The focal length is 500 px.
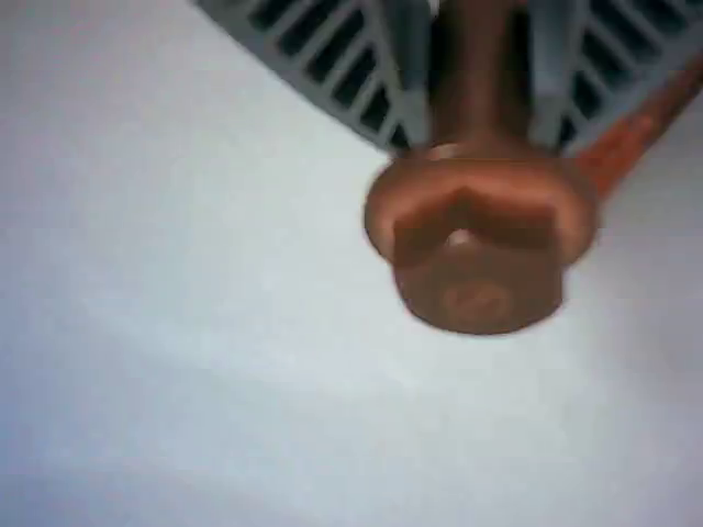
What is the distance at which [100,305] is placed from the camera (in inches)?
7.26

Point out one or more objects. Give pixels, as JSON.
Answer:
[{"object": "copper bolt", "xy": [477, 242]}]

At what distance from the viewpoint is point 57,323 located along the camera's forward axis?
187 mm

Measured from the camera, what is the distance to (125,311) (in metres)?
0.186

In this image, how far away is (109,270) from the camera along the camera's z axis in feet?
0.583
